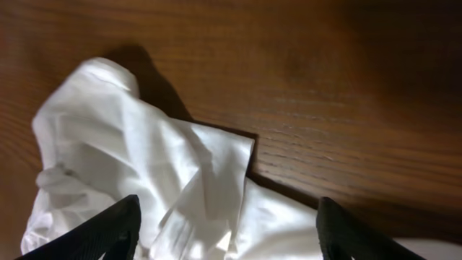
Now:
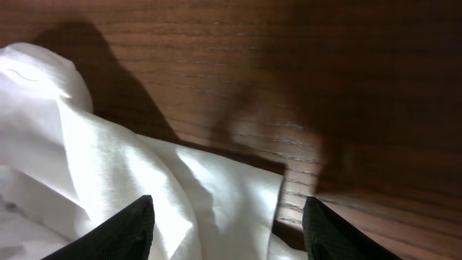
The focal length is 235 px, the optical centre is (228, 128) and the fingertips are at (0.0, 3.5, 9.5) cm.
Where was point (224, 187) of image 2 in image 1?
[219, 147]
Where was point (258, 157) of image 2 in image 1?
[241, 129]
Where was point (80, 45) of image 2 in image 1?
[133, 60]
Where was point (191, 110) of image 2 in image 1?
[201, 101]
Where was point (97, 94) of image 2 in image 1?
[142, 91]
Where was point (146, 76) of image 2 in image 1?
[174, 80]
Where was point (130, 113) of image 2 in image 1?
[163, 103]
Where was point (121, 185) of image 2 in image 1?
[157, 145]
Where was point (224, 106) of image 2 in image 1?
[221, 99]
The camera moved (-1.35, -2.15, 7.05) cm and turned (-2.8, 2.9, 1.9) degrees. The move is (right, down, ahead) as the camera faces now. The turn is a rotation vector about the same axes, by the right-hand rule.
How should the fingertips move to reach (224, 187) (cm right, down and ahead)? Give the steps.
Same point in image 1: (219, 147)
Lens distortion: small
Without the rotation = (219, 147) rotated by (2.8, -2.9, -1.9) degrees = (208, 136)
Parallax in y = 136 - 187 = -51 px
Pixels from centre = 136 - 128 = 8 px
Depth = (focal length * move down - pixels from centre * move ahead) / parallax = (235 * (-2.15) - 8 * 7.05) / (-51) = (-505.25 - 56.4) / (-51) = -561.65 / (-51) = 11.0 cm
Right of the camera = (x - centre x) * depth / focal length = (224 - 228) * 11.0 / 235 = -0.2 cm
Down from the camera = (y - centre y) * depth / focal length = (187 - 128) * 11.0 / 235 = 2.8 cm
Offset = (right, down, depth) - fingertips = (-0.2, 2.8, 11.0) - (0.0, 3.5, 9.5) = (-0.2, -0.7, 1.5) cm
Between the fingers? no
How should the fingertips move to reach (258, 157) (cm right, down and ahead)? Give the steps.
Same point in image 1: (241, 129)
Lens distortion: small
Without the rotation = (241, 129) rotated by (2.8, -2.9, -1.9) degrees = (229, 117)
Parallax in y = 117 - 157 = -40 px
Pixels from centre = 117 - 128 = -11 px
Depth = (focal length * move down - pixels from centre * move ahead) / parallax = (235 * (-2.15) - (-11) * 7.05) / (-40) = (-505.25 - (-77.55)) / (-40) = -427.7 / (-40) = 10.7 cm
Right of the camera = (x - centre x) * depth / focal length = (258 - 228) * 10.7 / 235 = 1.4 cm
Down from the camera = (y - centre y) * depth / focal length = (157 - 128) * 10.7 / 235 = 1.3 cm
Offset = (right, down, depth) - fingertips = (1.4, 1.3, 10.7) - (0.0, 3.5, 9.5) = (1.4, -2.2, 1.2) cm
Between the fingers? no
